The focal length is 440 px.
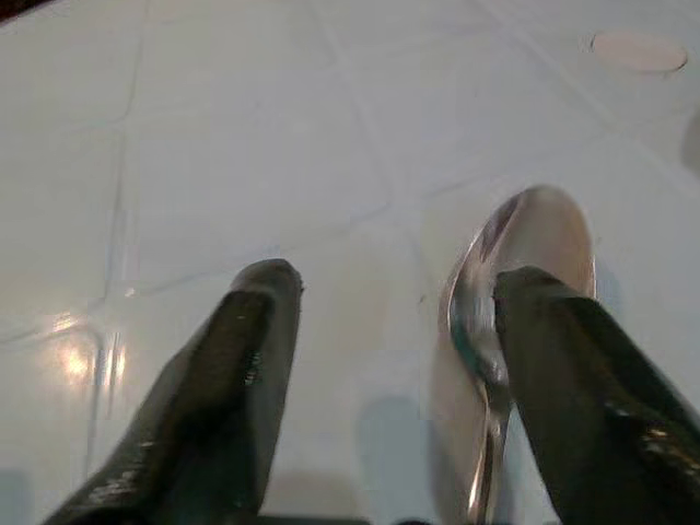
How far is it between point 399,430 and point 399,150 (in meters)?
0.126

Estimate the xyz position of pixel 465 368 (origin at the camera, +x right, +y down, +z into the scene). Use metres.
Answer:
(0.035, 0.033, 0.134)

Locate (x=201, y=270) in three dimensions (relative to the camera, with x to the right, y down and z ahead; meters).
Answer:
(-0.054, 0.005, 0.162)

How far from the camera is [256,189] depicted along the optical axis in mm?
188

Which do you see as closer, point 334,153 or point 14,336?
point 14,336

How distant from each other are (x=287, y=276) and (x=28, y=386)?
100 millimetres

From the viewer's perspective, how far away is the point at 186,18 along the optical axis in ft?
1.018

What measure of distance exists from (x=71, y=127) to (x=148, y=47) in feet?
0.293

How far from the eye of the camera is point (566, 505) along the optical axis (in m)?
0.073

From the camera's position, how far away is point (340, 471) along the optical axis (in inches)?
4.60

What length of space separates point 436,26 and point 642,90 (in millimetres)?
127

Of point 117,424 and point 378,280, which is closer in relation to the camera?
point 117,424

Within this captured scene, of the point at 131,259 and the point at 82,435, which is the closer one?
the point at 82,435

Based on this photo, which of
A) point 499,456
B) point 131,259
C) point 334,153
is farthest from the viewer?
point 334,153

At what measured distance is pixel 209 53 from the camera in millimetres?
274

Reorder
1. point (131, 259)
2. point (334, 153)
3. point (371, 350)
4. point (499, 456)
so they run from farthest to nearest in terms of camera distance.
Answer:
1. point (334, 153)
2. point (131, 259)
3. point (371, 350)
4. point (499, 456)

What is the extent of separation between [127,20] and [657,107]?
0.339 metres

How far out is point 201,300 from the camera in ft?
0.503

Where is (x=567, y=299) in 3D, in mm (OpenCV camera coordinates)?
(39, 7, 79)

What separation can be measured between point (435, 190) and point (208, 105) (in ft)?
0.433

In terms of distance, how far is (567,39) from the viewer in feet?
0.880

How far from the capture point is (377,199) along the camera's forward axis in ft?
0.598

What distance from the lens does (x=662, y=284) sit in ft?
0.488
